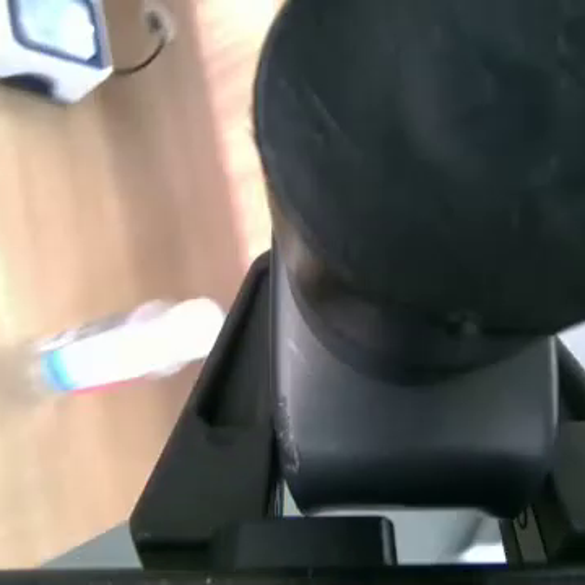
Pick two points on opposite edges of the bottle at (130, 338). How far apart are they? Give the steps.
Real size ≈ 4.7 cm
Opposite edges: (126, 313), (138, 379)
Apparent size = √((138 − 126)² + (379 − 313)²) = 67 px
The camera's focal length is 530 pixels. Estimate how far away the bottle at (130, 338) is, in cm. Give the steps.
Distance = focal length × real size / apparent size = 530 × 4.7 / 67 = 37.2 cm
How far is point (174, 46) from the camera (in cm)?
75.6
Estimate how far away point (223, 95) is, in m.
0.760
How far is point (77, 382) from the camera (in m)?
0.391
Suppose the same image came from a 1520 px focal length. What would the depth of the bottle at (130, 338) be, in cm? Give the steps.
Distance = focal length × real size / apparent size = 1520 × 4.7 / 67 = 106.6 cm
